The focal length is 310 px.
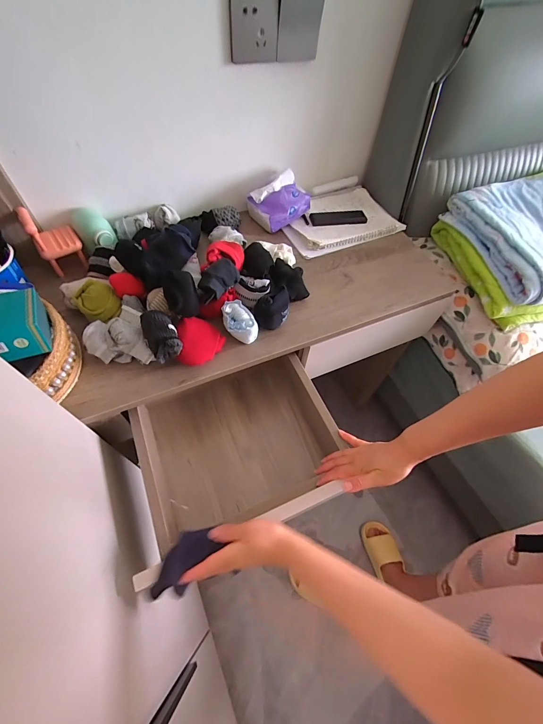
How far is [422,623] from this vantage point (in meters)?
0.303

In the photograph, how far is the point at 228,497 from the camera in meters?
0.544

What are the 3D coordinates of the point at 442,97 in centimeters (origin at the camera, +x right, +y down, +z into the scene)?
(31.1, -48.0, 55.6)

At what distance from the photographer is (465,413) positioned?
0.382 metres

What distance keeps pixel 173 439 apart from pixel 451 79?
32.06 inches

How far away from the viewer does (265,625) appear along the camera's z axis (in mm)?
931

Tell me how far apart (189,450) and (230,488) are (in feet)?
0.354

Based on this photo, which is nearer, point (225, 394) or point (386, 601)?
point (386, 601)

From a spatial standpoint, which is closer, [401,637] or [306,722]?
[401,637]

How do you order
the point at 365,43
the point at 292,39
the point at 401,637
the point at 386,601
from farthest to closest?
the point at 292,39
the point at 365,43
the point at 386,601
the point at 401,637

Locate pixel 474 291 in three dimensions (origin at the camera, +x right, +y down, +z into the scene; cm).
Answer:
(46.3, -16.0, 69.8)

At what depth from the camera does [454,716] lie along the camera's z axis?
0.797 ft

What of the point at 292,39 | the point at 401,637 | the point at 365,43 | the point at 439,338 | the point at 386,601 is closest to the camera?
the point at 401,637

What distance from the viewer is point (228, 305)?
52.9cm

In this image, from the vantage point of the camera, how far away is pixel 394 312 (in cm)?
61.8

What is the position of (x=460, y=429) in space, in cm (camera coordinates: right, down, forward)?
(23.9, 8.5, 38.8)

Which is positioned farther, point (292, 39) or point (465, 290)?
point (465, 290)

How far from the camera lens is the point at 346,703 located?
2.763ft

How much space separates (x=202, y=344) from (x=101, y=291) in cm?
19.5

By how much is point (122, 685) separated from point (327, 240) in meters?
0.770

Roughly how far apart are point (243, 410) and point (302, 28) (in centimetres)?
67.7

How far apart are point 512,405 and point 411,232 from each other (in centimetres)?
56.8

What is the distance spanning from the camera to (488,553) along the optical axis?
0.648m
